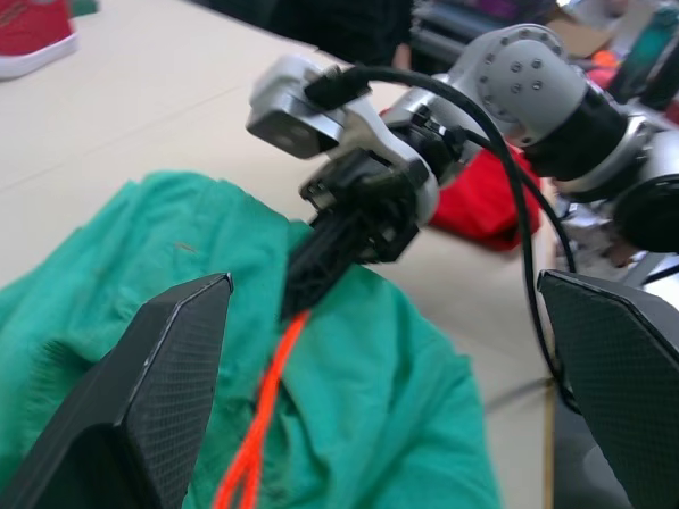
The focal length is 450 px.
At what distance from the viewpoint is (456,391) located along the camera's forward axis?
9.59 inches

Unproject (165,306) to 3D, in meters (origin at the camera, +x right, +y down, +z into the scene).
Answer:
(-0.029, 0.008, 0.073)

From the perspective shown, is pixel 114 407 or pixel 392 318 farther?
pixel 392 318

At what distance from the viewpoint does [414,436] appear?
0.715 ft

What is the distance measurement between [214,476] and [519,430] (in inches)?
6.50

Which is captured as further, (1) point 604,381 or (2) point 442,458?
(2) point 442,458

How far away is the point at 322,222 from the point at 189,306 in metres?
0.174

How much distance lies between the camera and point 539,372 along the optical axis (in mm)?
286

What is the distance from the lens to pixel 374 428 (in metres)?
0.205

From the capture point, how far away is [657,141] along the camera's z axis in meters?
0.272

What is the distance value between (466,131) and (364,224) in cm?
7.5

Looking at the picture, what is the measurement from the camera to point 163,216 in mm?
264

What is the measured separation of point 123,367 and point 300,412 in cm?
14.9

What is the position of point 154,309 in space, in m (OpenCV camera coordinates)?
(-0.030, 0.009, 0.073)

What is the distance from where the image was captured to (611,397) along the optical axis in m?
0.075

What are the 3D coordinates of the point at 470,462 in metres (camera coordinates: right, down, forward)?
(0.063, 0.100, 0.215)

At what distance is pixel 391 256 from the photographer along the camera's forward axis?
0.820ft

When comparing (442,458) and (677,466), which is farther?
(442,458)

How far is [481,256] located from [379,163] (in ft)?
0.618

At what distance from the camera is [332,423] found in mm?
202

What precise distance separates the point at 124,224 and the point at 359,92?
0.487 feet
